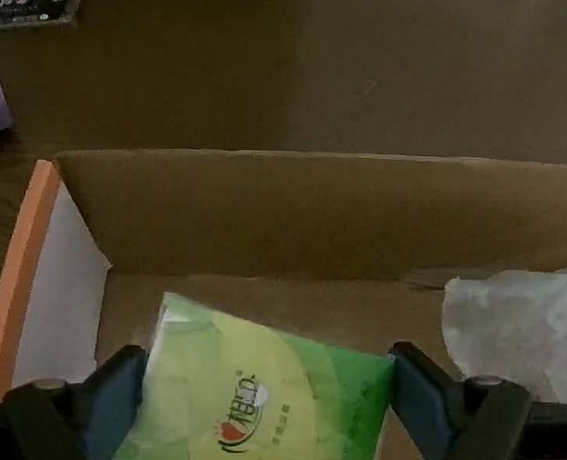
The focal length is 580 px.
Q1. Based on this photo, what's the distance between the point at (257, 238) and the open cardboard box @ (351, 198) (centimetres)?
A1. 4.0 centimetres

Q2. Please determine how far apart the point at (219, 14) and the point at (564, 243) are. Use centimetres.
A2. 24.8 centimetres

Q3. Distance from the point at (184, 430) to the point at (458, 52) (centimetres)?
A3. 29.7 centimetres

